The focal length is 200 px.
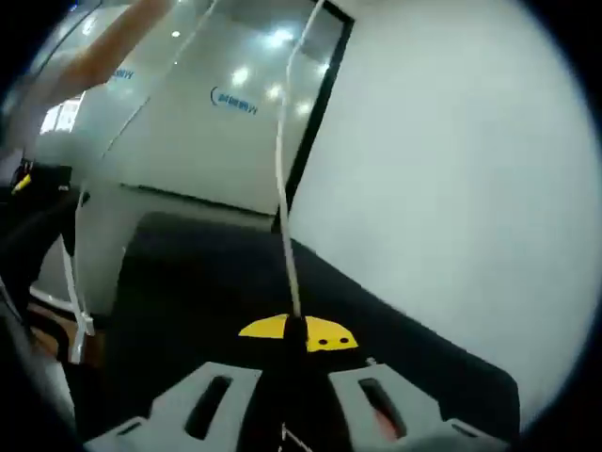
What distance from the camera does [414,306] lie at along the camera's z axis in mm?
479

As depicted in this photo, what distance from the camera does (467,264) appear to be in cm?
38.7

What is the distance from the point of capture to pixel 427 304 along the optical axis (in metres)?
0.450

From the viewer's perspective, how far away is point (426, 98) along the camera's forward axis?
1.702 ft

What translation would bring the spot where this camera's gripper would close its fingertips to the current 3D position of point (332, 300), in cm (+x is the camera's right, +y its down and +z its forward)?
(7.3, 14.1, 35.6)

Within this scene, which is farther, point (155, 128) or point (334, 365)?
point (155, 128)

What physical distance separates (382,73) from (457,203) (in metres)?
0.711

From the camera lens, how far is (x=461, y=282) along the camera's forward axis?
389 mm

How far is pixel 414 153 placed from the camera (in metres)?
0.562

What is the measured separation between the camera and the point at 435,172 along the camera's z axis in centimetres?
49.8

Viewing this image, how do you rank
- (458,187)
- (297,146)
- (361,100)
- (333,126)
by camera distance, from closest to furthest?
(458,187) → (361,100) → (333,126) → (297,146)

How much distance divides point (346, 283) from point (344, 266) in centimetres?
9.1

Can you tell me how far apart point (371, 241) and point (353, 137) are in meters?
0.461

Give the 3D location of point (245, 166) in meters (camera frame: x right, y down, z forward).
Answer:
(-0.260, -0.284, 0.902)

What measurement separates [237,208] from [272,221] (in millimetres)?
220

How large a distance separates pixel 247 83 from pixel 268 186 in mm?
550

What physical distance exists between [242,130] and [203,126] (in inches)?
7.35

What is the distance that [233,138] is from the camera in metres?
0.818

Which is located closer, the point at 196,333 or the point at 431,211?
the point at 196,333

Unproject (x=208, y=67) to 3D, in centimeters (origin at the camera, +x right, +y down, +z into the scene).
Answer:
(-41.1, -70.6, 60.5)

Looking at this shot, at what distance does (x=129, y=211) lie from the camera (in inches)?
24.59

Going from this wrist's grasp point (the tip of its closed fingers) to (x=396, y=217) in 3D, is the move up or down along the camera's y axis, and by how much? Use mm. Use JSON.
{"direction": "up", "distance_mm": 78}

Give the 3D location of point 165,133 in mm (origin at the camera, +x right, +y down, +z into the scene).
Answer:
(-569, -387, 628)

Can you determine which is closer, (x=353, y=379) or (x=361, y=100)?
(x=353, y=379)

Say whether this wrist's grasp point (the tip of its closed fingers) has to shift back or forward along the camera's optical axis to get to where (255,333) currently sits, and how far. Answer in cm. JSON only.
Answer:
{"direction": "back", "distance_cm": 4.5}

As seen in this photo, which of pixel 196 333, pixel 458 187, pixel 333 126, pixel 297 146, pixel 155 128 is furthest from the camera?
pixel 297 146

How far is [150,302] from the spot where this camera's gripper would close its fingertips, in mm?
277
